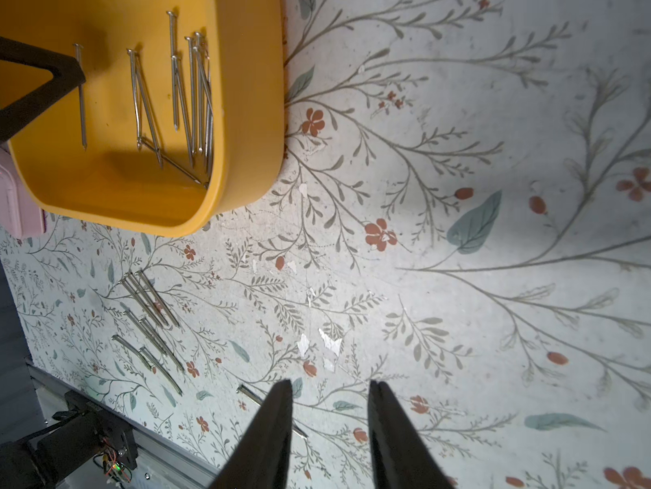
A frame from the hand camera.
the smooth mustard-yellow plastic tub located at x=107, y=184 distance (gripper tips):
0.29 m.
